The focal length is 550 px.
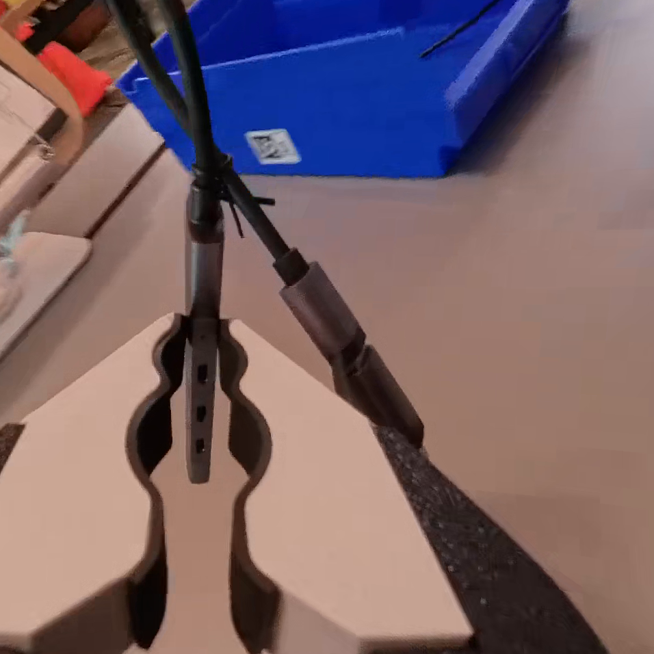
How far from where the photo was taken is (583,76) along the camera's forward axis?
0.41 metres

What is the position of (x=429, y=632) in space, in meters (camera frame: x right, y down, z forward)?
(0.011, 0.036, 0.066)

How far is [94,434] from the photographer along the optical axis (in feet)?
0.28

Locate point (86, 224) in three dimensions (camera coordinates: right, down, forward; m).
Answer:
(-0.257, -0.108, 0.556)

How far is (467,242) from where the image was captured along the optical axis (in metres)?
0.34

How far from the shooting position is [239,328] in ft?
0.41

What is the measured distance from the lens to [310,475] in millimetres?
86

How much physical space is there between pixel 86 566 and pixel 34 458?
0.02 m

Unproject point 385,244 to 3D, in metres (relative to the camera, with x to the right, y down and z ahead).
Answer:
(0.031, -0.049, 0.368)

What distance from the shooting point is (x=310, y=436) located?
0.312 feet

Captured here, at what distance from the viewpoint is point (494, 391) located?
274 mm

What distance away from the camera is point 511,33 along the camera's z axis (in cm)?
37.7

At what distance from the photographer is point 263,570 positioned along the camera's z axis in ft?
0.23
